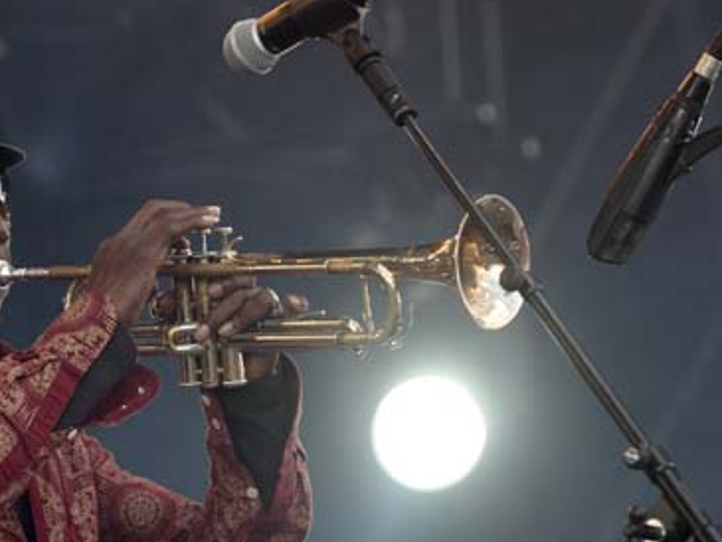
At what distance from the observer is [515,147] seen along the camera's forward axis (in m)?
13.8

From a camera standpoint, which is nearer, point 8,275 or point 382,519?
point 8,275

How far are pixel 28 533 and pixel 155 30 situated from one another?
7.43 meters

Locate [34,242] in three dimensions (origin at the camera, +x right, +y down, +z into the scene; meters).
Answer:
(-1.43, -0.13, 13.51)

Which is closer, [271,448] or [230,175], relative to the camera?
[271,448]

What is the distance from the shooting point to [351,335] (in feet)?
20.6

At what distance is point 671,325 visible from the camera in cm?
1435

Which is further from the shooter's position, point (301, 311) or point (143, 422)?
point (143, 422)

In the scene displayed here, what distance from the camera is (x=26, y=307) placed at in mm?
13331

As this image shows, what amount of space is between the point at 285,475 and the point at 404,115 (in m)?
1.85

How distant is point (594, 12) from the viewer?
14.3 meters

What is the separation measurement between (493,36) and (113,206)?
6.12ft

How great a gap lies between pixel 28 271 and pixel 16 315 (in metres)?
7.33

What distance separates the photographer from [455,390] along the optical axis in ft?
44.5

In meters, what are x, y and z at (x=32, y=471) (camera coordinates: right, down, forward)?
(-0.56, 0.34, 5.24)

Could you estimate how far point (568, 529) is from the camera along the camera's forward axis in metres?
14.3

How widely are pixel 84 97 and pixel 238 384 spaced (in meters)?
7.28

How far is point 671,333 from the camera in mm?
14336

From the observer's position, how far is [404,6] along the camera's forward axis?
44.6 feet

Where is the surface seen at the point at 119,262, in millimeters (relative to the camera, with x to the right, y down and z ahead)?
(-440, -16, 5607)

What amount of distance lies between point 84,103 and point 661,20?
2.69 metres
